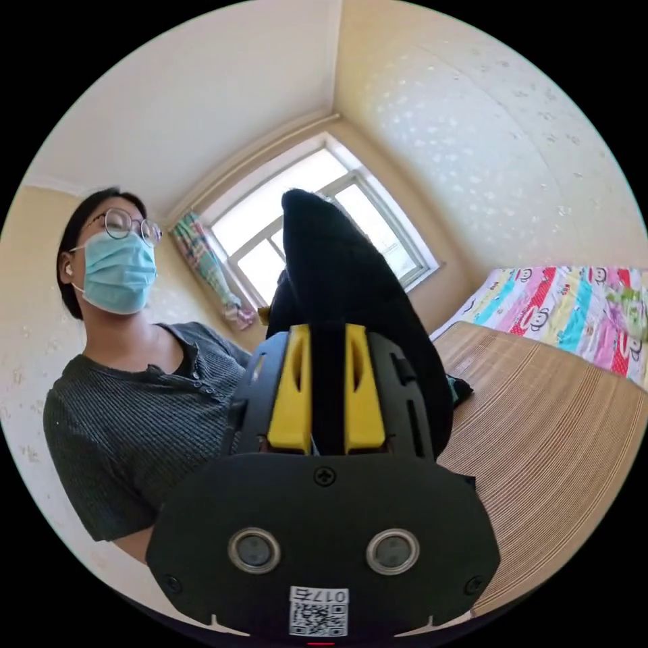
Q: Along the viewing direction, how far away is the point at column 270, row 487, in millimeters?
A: It's about 41 mm away.
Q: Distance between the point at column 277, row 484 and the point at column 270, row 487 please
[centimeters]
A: Roughly 0.2 cm in a straight line.
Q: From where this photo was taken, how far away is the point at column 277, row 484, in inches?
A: The camera is 1.6 in from the point at column 277, row 484.
